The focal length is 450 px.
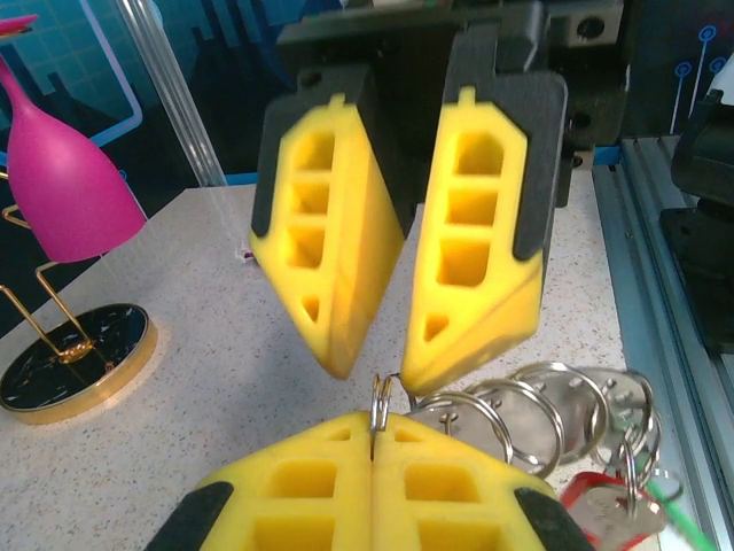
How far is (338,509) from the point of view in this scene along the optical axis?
0.195ft

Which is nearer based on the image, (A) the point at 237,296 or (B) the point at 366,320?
(B) the point at 366,320

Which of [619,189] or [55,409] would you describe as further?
[619,189]

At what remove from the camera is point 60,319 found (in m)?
0.568

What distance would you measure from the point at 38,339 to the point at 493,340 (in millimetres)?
572

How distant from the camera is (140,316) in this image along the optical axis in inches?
19.61

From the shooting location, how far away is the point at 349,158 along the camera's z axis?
0.348 feet

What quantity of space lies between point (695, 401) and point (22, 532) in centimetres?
50.2

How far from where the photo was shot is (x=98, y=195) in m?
0.353

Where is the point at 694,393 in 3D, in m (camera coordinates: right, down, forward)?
(0.235, 0.085, 0.316)

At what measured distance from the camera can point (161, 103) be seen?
796 millimetres

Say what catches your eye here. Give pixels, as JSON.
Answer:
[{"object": "keys", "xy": [604, 505]}, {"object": "keyring", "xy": [377, 397]}]

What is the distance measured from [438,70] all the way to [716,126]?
0.307 meters

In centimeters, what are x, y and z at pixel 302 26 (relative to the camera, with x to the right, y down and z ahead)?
(-1.8, -6.8, 12.2)

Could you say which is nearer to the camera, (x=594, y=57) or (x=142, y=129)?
(x=594, y=57)

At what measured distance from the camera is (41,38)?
0.607 metres

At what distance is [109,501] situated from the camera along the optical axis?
0.339 meters

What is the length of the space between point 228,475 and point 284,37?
0.360 ft
